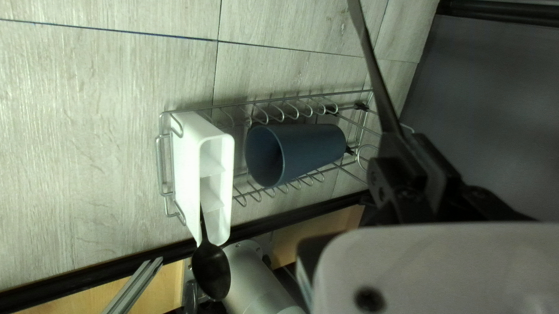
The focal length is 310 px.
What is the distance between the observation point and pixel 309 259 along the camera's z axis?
10.1 centimetres

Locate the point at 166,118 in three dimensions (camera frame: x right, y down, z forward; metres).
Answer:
(-0.139, -0.047, 0.400)

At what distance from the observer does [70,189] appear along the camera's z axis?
371 millimetres

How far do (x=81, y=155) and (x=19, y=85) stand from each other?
0.093 m

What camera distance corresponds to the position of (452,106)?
65.6 centimetres

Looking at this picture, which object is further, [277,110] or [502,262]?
[277,110]

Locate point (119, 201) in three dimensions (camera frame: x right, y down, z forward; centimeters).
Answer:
(-20.5, 6.0, 41.3)

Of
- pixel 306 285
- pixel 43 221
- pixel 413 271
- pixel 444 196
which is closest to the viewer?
pixel 413 271

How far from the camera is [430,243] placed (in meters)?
0.079

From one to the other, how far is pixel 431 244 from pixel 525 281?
2.0 cm

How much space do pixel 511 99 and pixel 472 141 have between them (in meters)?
0.102

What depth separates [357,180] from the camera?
0.723m

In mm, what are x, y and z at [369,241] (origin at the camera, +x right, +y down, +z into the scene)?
(24, 22, 80)

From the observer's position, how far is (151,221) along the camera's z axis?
45.5 cm

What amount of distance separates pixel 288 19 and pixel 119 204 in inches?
13.31

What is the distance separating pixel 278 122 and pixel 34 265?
1.231 feet

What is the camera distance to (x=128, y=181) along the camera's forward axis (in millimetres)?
409

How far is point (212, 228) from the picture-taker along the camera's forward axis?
0.398 meters

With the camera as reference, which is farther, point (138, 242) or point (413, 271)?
point (138, 242)

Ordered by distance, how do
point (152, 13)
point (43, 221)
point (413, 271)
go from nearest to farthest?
point (413, 271), point (152, 13), point (43, 221)

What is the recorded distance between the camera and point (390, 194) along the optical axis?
0.394 feet

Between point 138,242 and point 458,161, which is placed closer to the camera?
point 138,242

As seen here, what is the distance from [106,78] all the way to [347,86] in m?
0.387
